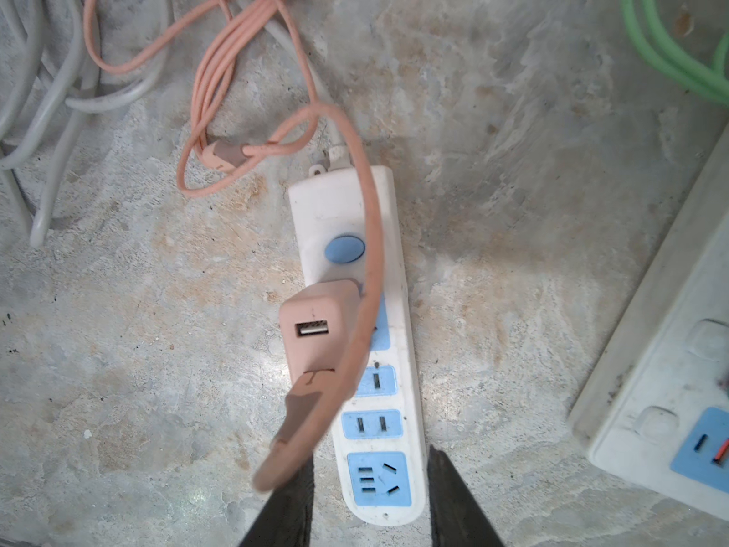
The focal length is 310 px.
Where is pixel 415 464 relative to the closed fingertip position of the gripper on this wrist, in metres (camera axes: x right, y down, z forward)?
(0.026, 0.046, 0.077)

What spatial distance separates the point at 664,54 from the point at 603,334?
0.122 m

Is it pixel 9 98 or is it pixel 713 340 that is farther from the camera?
pixel 9 98

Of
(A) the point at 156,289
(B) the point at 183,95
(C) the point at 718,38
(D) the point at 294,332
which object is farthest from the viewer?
(A) the point at 156,289

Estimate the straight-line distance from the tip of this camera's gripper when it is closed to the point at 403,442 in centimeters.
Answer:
8.5

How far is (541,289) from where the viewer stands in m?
0.170

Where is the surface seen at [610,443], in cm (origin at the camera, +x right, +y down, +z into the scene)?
(12.2, 7.8, 14.4)

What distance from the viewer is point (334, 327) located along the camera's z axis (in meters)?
0.115

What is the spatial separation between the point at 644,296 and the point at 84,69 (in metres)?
0.345

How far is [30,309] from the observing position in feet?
0.800

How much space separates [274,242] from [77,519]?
31.4cm

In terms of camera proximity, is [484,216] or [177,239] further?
[177,239]

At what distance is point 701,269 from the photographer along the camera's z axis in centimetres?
12.7

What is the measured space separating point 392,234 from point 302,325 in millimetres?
65

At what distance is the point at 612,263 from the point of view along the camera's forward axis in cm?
16.1

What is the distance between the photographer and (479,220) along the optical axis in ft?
0.561

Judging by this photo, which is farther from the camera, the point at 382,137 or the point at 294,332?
the point at 382,137

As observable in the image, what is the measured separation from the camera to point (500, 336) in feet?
0.583

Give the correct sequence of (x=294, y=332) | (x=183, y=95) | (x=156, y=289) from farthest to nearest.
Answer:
(x=156, y=289)
(x=183, y=95)
(x=294, y=332)

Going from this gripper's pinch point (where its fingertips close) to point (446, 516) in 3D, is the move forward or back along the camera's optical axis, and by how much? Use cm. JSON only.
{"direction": "back", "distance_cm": 2.6}

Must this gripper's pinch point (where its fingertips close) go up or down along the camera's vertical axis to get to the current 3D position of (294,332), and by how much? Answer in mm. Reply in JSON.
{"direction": "up", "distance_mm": 34}

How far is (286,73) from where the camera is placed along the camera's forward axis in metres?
0.181

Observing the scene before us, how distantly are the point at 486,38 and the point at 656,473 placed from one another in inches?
8.59

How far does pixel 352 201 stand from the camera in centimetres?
15.3

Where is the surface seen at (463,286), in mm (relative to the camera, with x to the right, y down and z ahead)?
(58, 8, 178)

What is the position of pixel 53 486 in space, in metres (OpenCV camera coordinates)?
(-0.279, 0.178, 0.272)

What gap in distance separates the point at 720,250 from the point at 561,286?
60 millimetres
